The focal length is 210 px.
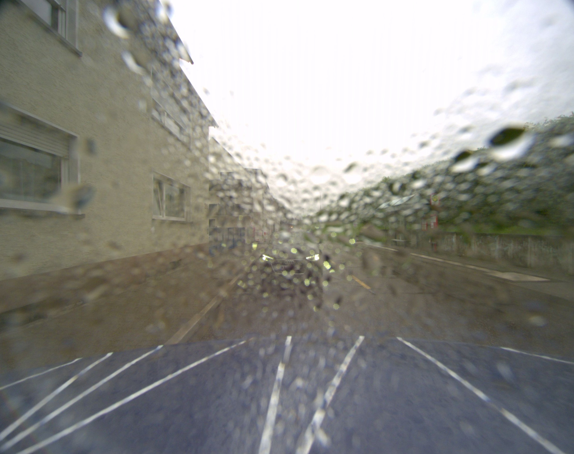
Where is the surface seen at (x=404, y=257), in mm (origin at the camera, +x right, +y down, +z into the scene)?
(5709, 1481, 10334)

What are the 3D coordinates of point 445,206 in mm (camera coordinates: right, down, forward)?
(9944, -1264, 13336)

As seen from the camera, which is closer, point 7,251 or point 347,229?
point 7,251

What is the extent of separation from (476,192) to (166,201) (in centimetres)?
1408

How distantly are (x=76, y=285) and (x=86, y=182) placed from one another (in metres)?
1.86

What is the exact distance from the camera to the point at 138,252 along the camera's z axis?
545cm

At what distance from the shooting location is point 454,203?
12.5 m

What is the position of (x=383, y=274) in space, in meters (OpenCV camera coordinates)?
(3.34, 1.64, 7.40)

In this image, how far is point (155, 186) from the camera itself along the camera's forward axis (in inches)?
273

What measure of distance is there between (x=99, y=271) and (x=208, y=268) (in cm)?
410

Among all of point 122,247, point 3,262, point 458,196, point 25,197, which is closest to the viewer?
point 3,262

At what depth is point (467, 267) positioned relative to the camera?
7.69 meters

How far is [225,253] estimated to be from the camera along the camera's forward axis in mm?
13659

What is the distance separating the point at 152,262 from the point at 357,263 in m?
7.69

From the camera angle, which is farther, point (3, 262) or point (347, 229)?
point (347, 229)

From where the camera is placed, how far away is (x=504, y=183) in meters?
9.28

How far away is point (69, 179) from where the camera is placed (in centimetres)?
377

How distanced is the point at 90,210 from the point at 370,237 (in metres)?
19.7

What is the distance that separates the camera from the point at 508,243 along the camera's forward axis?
7235mm

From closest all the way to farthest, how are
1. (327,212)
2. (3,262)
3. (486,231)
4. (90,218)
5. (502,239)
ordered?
(3,262) < (90,218) < (502,239) < (486,231) < (327,212)

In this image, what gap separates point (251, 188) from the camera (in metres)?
25.3

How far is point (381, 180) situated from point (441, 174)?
8.06 m

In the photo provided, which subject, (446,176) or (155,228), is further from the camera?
(446,176)
